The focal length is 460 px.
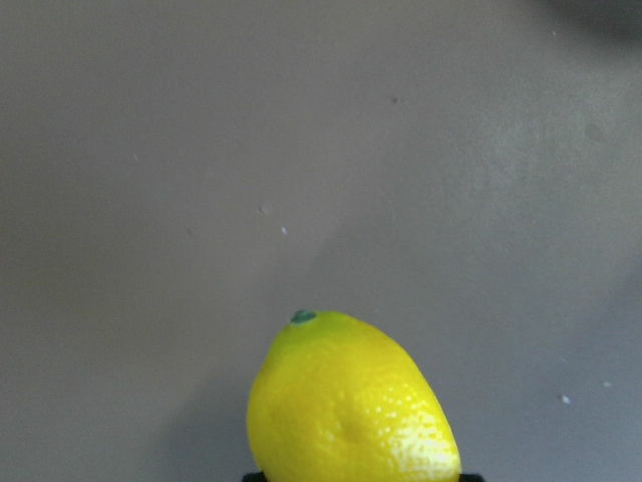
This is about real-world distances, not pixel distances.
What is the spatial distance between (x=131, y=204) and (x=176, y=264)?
3.9 centimetres

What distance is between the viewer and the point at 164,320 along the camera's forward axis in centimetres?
23.1

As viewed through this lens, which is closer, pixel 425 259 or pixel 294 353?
pixel 294 353

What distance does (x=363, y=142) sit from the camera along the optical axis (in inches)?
9.74

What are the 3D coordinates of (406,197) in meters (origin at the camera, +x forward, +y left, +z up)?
(0.245, -0.045, 0.022)

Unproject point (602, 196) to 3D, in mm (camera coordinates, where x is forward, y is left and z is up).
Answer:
(250, -151, 23)

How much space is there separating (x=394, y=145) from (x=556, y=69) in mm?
102

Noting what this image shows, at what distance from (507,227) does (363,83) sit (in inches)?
4.27

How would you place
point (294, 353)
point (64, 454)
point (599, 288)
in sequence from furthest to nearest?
point (599, 288) > point (64, 454) > point (294, 353)

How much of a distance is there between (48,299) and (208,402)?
9.4cm

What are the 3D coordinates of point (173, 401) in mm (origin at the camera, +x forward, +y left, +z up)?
(227, 73, -79)

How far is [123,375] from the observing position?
8.95 inches

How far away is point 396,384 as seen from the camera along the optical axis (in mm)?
137

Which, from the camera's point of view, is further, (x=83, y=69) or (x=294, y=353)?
(x=83, y=69)

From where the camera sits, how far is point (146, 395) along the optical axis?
0.744ft

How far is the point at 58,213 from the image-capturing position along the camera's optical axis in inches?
9.28

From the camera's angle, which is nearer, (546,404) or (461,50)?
(546,404)

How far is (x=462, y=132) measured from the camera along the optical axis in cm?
25.1

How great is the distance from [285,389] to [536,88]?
0.216 metres

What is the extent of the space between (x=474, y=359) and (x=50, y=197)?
0.759 ft

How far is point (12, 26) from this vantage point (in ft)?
0.808

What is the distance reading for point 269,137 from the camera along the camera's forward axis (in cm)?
24.5

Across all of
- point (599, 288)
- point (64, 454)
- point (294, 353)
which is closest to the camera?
point (294, 353)
